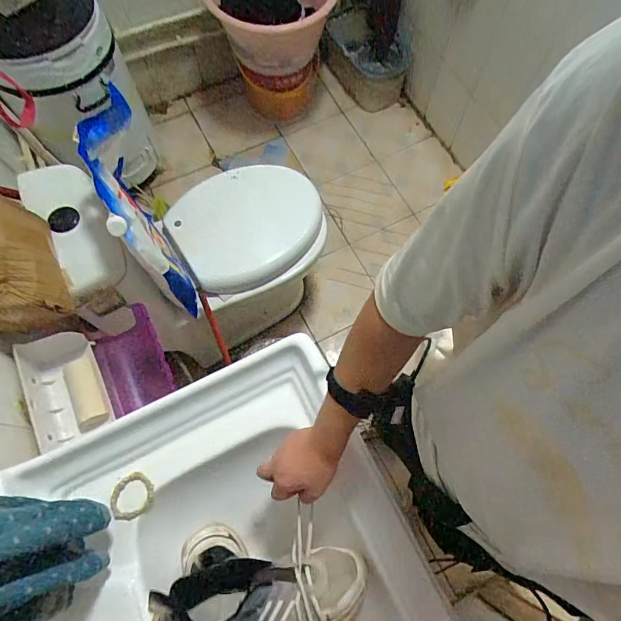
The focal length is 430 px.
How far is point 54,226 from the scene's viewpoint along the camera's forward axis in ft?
2.766

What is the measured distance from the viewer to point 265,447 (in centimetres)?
62.9

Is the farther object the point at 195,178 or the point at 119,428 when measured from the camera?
the point at 195,178

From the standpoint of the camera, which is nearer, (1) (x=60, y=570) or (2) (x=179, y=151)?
(1) (x=60, y=570)

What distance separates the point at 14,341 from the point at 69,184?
0.317 meters

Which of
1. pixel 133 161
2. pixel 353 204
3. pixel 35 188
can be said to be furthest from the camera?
pixel 353 204

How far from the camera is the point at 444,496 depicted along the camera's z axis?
501 mm

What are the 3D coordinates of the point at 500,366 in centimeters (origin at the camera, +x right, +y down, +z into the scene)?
(14.6, 4.3, 31.9)

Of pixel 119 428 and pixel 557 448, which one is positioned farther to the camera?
pixel 119 428

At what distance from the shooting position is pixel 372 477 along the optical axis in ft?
1.969

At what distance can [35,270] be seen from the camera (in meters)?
0.700

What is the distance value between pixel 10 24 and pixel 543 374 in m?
1.370

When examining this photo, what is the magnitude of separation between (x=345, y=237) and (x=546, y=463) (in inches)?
51.54

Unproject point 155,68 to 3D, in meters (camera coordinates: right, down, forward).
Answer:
(-0.492, -0.774, 1.387)

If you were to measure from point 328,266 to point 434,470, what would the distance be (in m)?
1.139

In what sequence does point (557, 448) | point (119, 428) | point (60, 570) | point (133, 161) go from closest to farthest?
1. point (557, 448)
2. point (60, 570)
3. point (119, 428)
4. point (133, 161)

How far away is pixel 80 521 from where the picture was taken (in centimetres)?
49.7

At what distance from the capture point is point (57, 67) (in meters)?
0.992

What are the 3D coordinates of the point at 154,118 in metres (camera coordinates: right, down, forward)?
(-0.567, -0.701, 1.589)

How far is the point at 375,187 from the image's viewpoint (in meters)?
1.581

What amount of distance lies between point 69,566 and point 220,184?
3.140ft

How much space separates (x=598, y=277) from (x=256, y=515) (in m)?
0.603

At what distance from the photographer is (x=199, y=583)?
0.517 meters
